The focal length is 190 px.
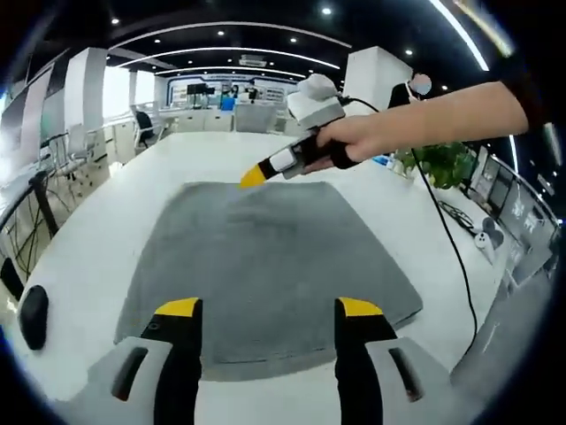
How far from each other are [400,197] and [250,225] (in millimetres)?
504

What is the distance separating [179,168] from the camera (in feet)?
1.46

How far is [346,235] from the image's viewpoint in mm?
296

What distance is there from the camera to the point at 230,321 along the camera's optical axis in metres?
0.16

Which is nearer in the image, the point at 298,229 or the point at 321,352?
the point at 321,352

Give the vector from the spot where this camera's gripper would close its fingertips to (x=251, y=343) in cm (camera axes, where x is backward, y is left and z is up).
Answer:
(-1.6, 2.0, -6.6)

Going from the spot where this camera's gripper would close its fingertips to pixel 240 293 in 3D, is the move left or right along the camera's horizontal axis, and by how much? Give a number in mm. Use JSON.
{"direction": "left", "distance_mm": 37}

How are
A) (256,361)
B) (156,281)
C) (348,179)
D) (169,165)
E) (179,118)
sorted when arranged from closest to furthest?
(256,361), (156,281), (169,165), (348,179), (179,118)

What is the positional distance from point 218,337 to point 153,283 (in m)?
0.10

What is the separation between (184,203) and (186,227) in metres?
0.07

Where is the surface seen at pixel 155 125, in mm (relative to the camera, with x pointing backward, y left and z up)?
(-1867, 1591, 1178)

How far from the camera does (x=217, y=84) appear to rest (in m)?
4.87

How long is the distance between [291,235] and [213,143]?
0.59 m

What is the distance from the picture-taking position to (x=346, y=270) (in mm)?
233

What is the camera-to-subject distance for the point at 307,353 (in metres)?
0.14

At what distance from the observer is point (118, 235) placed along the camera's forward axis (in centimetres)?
21.3

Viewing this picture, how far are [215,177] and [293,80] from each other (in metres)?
6.38

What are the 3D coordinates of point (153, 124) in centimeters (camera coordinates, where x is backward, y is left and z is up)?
(-184.8, 161.2, 118.8)

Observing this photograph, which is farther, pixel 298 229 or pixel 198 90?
pixel 198 90

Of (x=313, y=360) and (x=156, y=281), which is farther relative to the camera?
(x=156, y=281)

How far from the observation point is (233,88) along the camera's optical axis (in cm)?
501.6

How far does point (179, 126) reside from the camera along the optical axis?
225.7cm

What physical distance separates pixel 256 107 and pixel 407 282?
8.436 ft

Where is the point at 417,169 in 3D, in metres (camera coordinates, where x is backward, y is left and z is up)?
(-0.696, -0.682, 0.221)

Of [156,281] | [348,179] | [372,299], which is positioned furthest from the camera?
[348,179]

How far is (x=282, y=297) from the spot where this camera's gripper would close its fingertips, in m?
0.08

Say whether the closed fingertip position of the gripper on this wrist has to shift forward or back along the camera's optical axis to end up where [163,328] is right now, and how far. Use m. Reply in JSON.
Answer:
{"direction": "back", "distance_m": 0.057}
